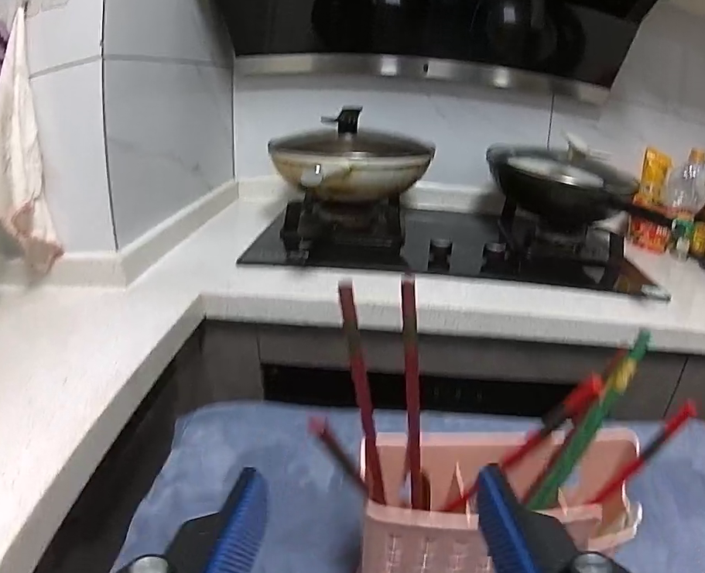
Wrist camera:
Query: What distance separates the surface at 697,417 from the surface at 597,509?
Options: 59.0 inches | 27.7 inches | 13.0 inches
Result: 27.7 inches
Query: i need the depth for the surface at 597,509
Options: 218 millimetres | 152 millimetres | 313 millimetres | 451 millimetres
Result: 218 millimetres
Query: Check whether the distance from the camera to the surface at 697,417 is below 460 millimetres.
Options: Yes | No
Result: No
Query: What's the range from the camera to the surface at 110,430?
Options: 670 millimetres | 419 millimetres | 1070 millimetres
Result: 419 millimetres
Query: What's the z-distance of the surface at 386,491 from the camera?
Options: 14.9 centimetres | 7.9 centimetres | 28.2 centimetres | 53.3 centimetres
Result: 28.2 centimetres
